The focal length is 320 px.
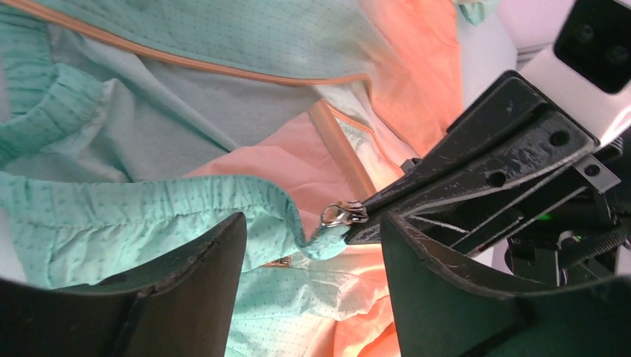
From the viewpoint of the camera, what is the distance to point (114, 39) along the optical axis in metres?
0.196

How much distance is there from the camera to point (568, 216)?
0.242 m

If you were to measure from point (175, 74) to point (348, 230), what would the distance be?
0.171 meters

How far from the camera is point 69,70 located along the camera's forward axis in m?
0.167

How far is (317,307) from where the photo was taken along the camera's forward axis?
0.325 meters

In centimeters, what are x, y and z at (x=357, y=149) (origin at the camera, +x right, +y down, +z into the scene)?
(4.5, -3.4, 36.6)

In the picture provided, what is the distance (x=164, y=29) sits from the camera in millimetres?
225

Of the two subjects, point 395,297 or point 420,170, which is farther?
point 420,170

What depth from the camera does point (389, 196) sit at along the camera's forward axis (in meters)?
0.165

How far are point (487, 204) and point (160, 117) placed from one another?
0.715 feet

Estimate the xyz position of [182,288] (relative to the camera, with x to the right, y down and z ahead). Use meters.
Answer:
(-0.033, 0.026, 0.077)

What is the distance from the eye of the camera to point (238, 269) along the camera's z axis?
0.132m

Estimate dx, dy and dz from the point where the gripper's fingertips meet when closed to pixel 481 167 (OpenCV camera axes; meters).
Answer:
(0.086, -0.024, 0.013)

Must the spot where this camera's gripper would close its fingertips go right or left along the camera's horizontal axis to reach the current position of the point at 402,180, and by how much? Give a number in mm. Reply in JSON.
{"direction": "right", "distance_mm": 47}

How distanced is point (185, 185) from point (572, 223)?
278mm

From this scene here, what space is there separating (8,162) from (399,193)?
0.203 m

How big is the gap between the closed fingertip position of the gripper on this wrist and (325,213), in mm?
9

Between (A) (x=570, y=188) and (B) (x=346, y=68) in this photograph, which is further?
(B) (x=346, y=68)

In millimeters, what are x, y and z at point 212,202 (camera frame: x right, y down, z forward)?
(-66, 15, 199)

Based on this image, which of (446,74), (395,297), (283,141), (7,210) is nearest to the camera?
(395,297)

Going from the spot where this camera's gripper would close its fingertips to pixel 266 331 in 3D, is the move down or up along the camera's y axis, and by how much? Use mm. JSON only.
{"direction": "down", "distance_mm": 124}

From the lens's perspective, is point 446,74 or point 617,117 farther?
point 446,74

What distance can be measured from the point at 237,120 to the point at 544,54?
211mm

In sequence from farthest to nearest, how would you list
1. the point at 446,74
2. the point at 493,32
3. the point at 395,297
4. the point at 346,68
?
the point at 493,32 → the point at 446,74 → the point at 346,68 → the point at 395,297

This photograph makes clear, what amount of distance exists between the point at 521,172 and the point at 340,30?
0.247 metres

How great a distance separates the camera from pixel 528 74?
0.172 m

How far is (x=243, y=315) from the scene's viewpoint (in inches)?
10.49
